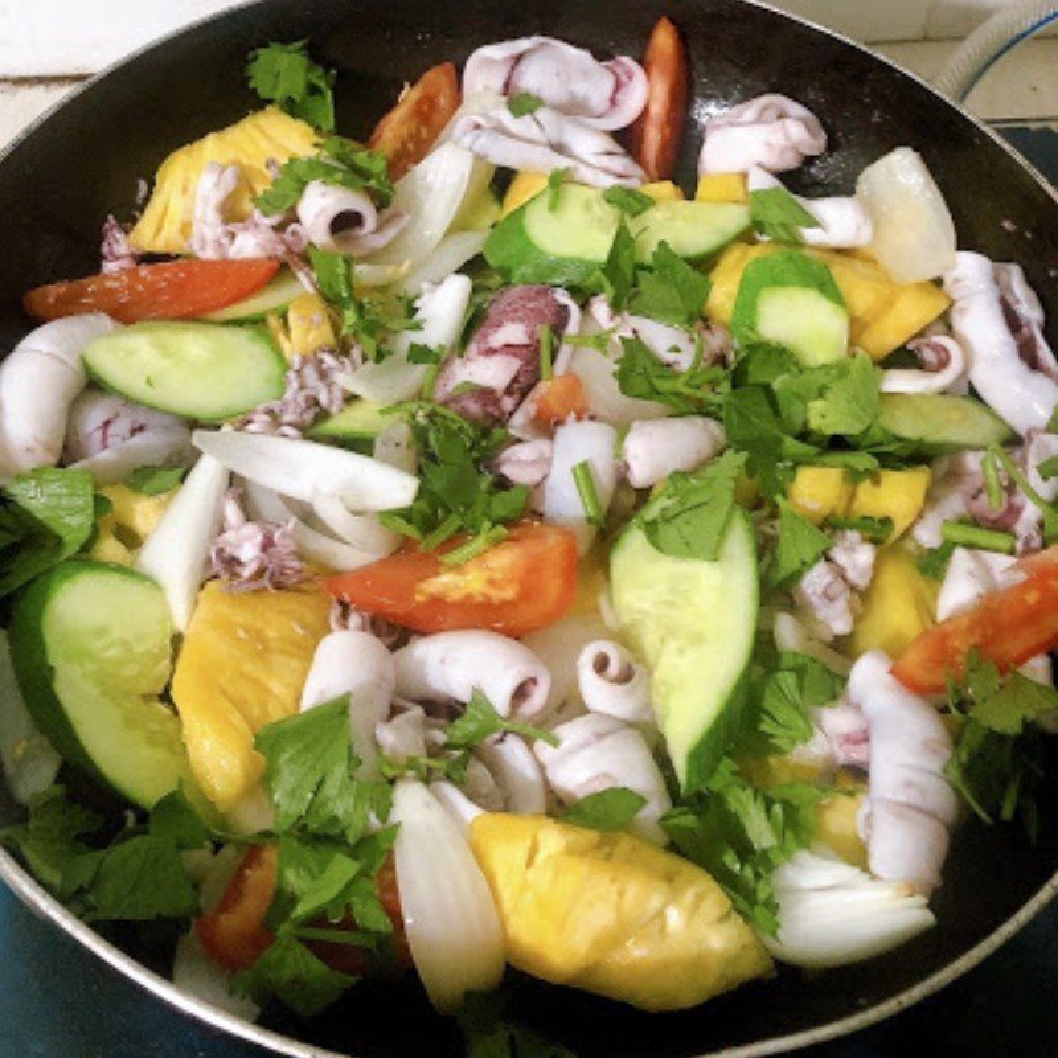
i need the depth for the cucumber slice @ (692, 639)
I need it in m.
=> 0.506 metres
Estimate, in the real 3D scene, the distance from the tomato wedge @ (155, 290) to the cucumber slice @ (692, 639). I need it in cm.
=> 18.6 centimetres
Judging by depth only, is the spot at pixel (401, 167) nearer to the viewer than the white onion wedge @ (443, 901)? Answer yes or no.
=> no
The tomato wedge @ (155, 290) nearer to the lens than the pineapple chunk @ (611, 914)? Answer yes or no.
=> no
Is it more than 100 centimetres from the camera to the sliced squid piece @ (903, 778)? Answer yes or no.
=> no
